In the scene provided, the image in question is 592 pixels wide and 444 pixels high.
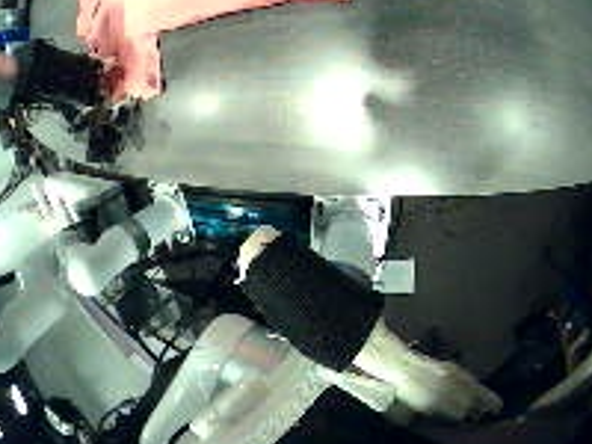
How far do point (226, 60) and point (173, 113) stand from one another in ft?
0.457

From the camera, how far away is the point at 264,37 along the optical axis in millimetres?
207

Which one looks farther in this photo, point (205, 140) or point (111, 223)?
point (111, 223)

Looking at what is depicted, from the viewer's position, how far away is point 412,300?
136.7 centimetres

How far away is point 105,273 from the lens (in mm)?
347

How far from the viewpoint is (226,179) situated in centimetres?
34.1

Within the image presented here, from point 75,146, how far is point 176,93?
0.543 meters

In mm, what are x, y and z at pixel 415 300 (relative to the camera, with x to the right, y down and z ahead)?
(761, 520, 1358)

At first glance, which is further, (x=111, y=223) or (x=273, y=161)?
(x=111, y=223)

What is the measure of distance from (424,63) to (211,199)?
1.560 ft

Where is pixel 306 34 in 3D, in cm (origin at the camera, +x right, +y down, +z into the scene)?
(2.0, -20.7, 19.5)

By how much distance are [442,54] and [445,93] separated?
0.041 meters

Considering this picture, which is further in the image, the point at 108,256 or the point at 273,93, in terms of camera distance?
the point at 108,256

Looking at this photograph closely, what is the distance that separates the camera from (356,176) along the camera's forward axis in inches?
10.91

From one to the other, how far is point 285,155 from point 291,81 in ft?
0.319

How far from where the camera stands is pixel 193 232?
574 mm

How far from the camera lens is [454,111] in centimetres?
20.0

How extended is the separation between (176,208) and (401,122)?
20.91 inches

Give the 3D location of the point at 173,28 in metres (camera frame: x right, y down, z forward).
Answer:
(-0.172, -0.274, 0.209)

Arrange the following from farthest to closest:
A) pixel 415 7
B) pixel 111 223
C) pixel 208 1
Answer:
pixel 111 223 > pixel 208 1 > pixel 415 7

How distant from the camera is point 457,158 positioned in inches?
8.94

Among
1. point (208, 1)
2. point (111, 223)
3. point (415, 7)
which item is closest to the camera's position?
point (415, 7)

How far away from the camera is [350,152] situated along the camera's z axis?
262mm
